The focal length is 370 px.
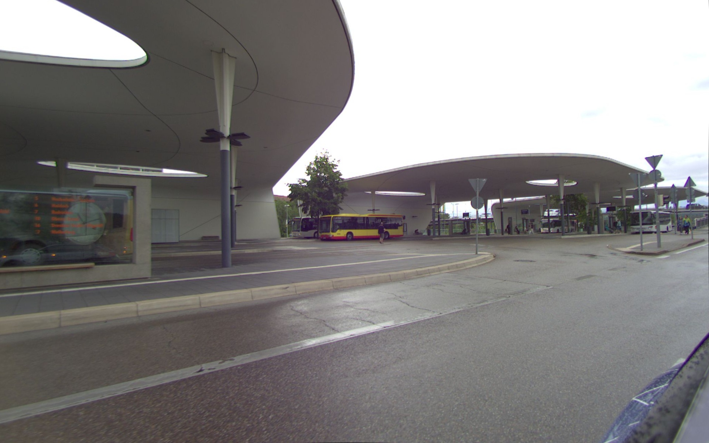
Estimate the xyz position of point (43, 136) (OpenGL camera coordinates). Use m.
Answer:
(-18.25, 4.62, -21.81)

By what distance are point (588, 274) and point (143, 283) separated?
11.6 m

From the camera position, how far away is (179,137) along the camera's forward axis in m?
22.8

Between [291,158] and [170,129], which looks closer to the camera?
[170,129]

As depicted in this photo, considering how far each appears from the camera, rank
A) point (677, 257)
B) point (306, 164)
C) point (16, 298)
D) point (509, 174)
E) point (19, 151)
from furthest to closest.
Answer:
point (306, 164), point (509, 174), point (19, 151), point (677, 257), point (16, 298)

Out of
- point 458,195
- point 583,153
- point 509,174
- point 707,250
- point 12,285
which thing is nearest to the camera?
point 12,285

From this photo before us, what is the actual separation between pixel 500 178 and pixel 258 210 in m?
31.9

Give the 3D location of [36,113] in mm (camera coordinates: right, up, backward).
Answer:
(-15277, 4890, -17854)

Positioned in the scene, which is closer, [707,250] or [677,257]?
[677,257]

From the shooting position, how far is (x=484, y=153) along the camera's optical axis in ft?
114

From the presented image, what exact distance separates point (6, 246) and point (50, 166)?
81.0 ft

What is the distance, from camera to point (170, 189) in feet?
143

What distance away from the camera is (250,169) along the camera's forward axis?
34.3 meters

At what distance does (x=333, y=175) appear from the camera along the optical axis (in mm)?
42604

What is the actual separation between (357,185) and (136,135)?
96.3 feet

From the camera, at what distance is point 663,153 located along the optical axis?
20.2 meters

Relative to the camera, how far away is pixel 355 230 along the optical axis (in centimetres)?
4244

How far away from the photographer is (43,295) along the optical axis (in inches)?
272

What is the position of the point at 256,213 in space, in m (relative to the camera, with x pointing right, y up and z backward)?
(-13.02, 0.47, -51.03)

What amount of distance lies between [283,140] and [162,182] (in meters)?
23.2

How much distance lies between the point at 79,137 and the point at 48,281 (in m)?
18.1

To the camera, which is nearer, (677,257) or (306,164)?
(677,257)

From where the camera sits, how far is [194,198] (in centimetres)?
4580
